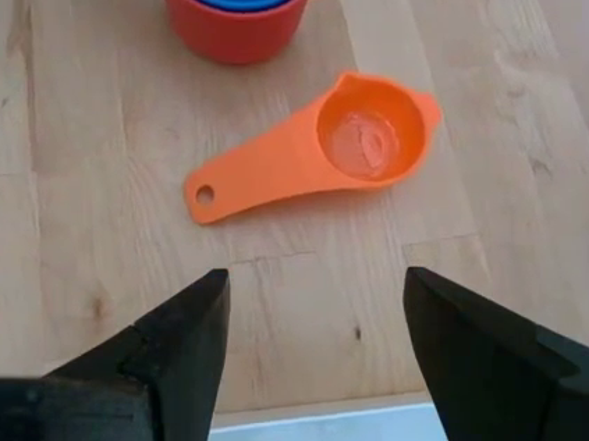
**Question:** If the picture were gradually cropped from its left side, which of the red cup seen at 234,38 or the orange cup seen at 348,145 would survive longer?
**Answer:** The orange cup.

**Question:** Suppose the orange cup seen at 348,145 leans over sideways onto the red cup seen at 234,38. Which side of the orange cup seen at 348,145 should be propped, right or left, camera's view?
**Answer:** Left.

